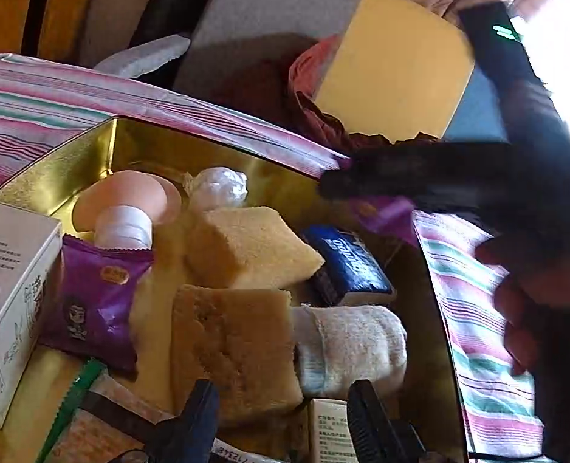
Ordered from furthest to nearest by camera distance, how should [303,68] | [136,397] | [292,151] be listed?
[303,68], [292,151], [136,397]

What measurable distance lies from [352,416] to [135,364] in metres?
0.124

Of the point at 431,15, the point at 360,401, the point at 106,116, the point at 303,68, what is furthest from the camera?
the point at 431,15

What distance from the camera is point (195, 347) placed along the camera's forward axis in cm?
15.9

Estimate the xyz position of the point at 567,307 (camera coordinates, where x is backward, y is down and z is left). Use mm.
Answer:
(-115, 25, -113)

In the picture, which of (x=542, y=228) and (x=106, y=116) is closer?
(x=542, y=228)

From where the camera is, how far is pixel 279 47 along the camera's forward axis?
0.925 m

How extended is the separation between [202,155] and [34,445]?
0.247 m

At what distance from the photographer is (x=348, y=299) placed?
0.244 meters

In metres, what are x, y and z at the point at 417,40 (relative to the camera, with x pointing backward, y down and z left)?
(-0.918, -0.557, -0.370)

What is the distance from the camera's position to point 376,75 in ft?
3.110

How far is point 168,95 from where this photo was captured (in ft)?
1.557

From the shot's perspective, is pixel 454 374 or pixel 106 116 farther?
pixel 106 116

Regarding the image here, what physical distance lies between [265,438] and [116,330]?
0.294ft

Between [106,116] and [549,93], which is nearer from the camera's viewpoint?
[549,93]

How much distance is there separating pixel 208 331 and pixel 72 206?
0.541ft

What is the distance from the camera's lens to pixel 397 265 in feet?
0.989

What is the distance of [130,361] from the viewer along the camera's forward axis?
6.56 inches

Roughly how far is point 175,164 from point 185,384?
21.1 centimetres

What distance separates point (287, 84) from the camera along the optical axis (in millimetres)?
754

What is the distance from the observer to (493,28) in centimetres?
12.7

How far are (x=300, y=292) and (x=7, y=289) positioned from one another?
0.633 ft

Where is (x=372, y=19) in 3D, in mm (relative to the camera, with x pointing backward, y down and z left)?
(-898, -598, -237)
